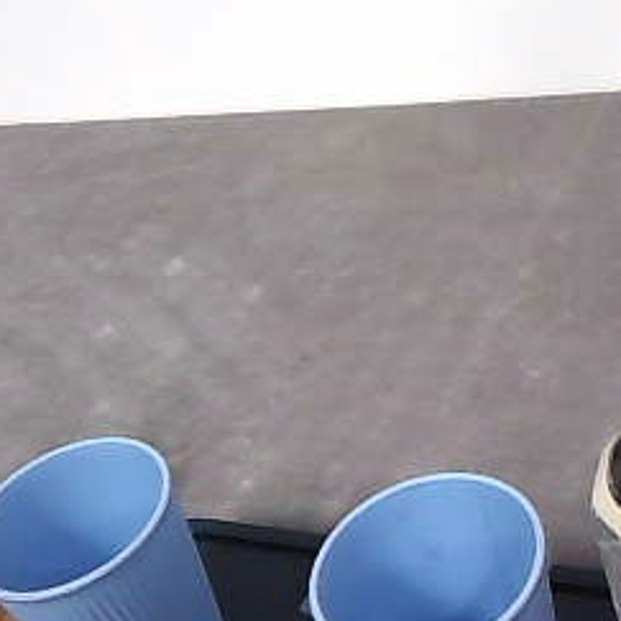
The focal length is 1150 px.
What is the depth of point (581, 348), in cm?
61.5
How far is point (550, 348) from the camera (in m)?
0.620
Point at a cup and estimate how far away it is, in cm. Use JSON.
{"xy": [83, 548], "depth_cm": 48.9}
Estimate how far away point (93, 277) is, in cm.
78.3
